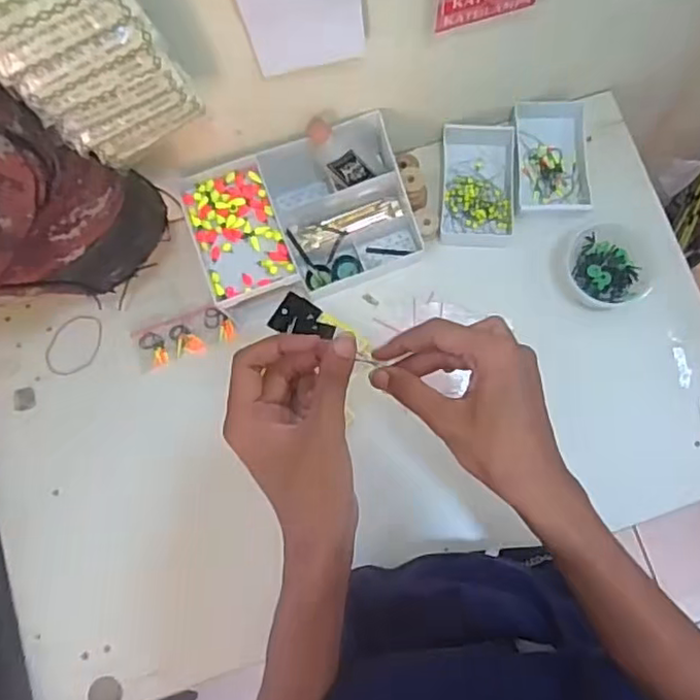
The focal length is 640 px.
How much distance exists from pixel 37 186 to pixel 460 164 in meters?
0.483

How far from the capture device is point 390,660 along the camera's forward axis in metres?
0.382

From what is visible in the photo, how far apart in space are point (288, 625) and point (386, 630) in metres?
0.120

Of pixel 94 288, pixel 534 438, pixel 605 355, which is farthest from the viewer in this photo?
pixel 605 355

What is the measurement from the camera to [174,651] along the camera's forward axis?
0.706 meters

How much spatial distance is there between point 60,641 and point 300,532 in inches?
17.84

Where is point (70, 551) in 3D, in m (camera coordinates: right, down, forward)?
(-0.291, 0.212, 0.719)

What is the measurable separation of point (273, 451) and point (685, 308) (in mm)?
522

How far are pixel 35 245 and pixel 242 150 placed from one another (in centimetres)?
24.3

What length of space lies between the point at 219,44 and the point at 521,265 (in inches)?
15.38

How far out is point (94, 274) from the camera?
2.049 ft

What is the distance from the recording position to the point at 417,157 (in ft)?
2.500

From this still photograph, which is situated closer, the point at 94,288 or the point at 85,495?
the point at 94,288

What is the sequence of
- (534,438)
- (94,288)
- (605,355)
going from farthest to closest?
(605,355), (94,288), (534,438)

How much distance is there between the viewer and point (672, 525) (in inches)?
50.69

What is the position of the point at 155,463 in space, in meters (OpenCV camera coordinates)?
(-0.211, 0.125, 0.739)

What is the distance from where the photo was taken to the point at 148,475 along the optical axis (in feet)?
2.417

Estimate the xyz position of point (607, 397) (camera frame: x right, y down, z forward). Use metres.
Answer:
(0.298, 0.054, 0.715)

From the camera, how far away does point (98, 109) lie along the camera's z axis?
480mm

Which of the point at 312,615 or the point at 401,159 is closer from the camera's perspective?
the point at 312,615

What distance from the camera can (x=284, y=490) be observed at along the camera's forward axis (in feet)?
1.263

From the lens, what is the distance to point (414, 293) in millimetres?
738

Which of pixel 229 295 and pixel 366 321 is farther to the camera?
pixel 366 321
